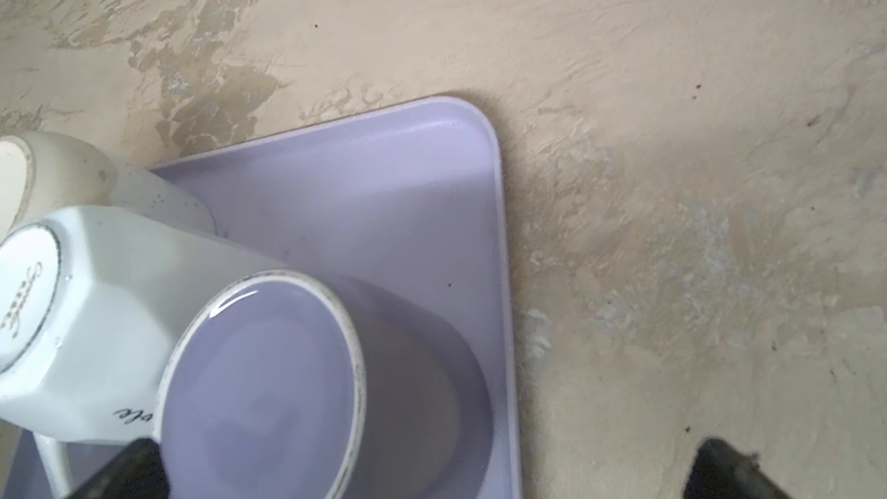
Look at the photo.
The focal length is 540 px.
Loading items starting from the right side of the image, is the white mug at x=36, y=172 loaded after or before the lavender mug at x=322, y=407? -> after
When the white mug at x=36, y=172 is dragged toward the photo's centre, which side of it trails, right or left? -> left
If a cord tied at the lens exactly reached the lavender mug at x=322, y=407, would it be too short for the white mug at x=36, y=172? -> yes
